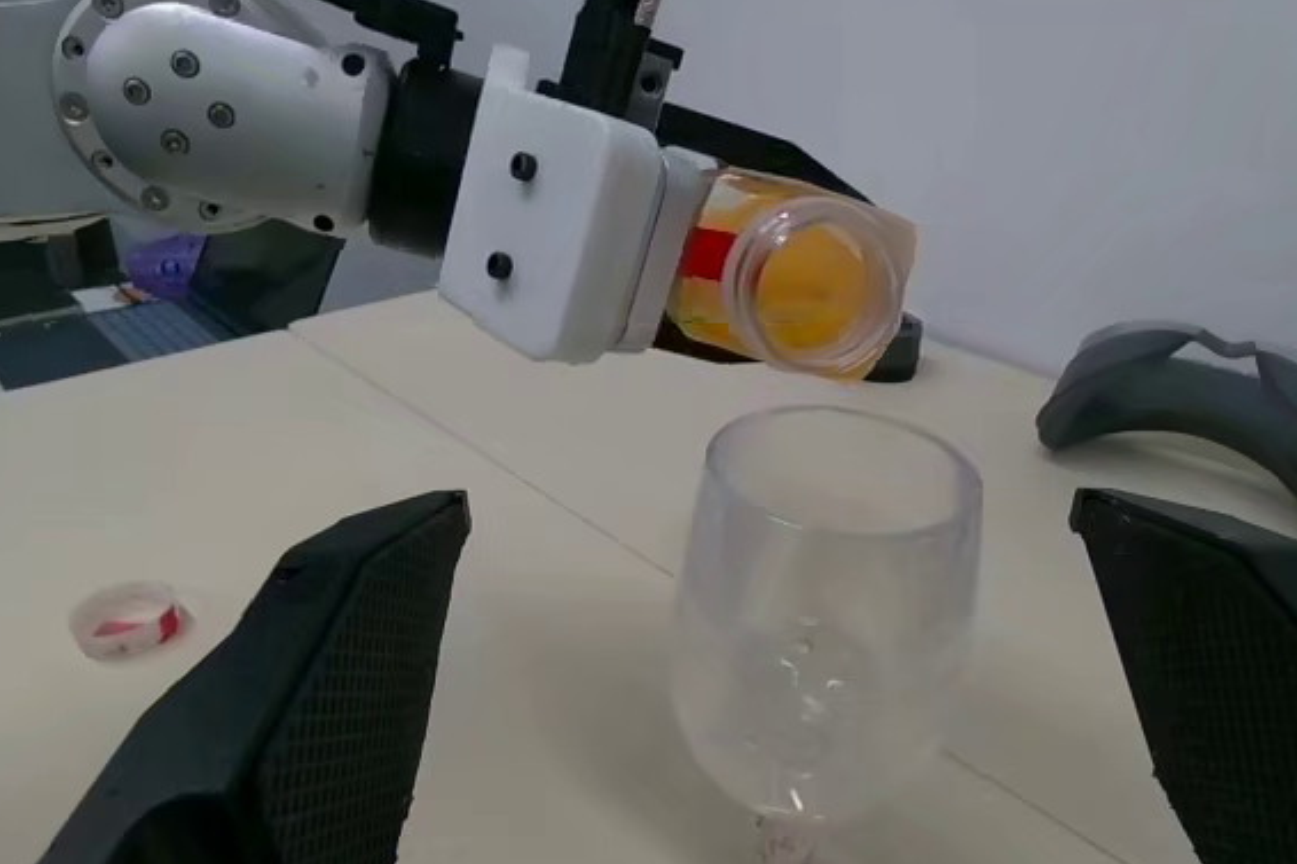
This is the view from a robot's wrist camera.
How wide should I open the fingers to get around the bottle seen at (794, 285)? Give it in centimetres. Leave out the unit.

4.7

Range to the bottle seen at (794, 285)? Give it in centimetres. Leave out the unit.

18.6

